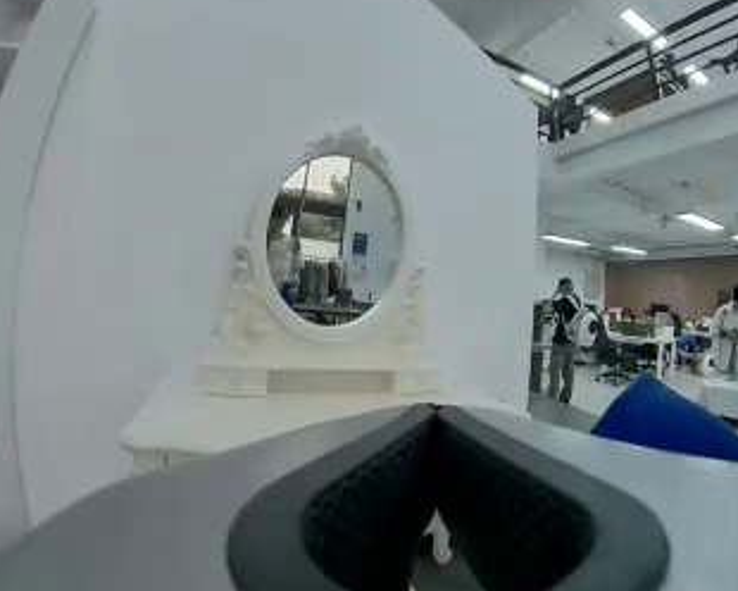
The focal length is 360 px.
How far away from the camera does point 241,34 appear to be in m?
1.01

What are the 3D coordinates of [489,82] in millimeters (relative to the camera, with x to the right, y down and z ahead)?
(524, -959, 1377)

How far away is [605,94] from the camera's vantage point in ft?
9.42

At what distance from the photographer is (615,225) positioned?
15.547 feet

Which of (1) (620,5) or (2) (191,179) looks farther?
(1) (620,5)

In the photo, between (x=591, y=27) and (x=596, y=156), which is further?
(x=591, y=27)

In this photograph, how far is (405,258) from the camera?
1236mm

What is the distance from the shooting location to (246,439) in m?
0.74

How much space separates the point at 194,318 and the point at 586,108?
13.783ft

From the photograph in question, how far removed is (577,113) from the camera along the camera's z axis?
3.30 m

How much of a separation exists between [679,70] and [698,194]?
81.60 inches

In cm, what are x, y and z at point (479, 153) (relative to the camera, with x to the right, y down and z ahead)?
(44.8, -58.1, 135.4)

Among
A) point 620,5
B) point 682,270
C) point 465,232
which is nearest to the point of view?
point 465,232

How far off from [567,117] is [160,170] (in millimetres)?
4142

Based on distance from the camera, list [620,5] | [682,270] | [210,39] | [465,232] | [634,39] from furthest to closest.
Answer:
[682,270] > [634,39] > [620,5] > [465,232] > [210,39]

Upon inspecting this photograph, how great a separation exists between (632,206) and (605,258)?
1708 mm

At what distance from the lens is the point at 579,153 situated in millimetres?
3197

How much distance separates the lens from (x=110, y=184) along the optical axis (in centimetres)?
95.4

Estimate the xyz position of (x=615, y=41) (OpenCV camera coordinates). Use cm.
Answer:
(329.6, -340.6, 340.1)

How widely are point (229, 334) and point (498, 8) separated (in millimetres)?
5293

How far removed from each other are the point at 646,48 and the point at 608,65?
0.49m

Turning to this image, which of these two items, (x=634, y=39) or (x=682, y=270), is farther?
(x=682, y=270)

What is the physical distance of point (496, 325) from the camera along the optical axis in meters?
1.40
